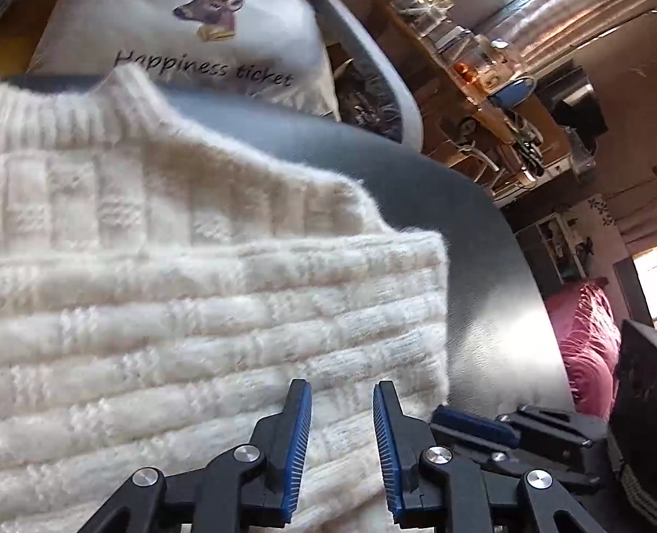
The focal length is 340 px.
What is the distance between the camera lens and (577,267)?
201.0 cm

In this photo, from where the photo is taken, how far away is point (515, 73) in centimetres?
100.8

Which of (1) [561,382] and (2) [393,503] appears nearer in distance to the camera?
(2) [393,503]

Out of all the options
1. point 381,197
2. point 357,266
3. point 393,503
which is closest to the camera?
point 393,503

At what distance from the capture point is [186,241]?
127 millimetres

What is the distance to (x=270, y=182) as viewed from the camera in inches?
6.35

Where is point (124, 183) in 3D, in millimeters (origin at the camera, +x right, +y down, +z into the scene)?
(-84, -36, 118)

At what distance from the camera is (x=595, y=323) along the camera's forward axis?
1089mm

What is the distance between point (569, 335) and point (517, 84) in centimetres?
121.3

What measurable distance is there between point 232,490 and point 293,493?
0.02 m

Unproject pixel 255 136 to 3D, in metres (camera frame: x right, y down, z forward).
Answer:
(-0.048, -0.086, 0.206)

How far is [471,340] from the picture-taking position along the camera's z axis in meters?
0.27

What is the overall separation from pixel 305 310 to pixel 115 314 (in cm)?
7.9

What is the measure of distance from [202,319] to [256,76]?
45.6 centimetres

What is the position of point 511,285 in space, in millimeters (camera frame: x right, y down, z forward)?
(239, 21, 395)

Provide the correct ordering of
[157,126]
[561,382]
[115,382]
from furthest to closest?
[561,382], [157,126], [115,382]

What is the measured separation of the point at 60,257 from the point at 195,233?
5.8 centimetres

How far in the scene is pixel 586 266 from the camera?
80.46 inches

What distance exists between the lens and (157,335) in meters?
0.10

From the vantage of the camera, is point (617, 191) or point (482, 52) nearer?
point (482, 52)

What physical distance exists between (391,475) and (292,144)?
8.26 inches

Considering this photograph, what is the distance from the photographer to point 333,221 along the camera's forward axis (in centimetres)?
17.9

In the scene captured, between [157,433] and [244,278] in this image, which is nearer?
[157,433]
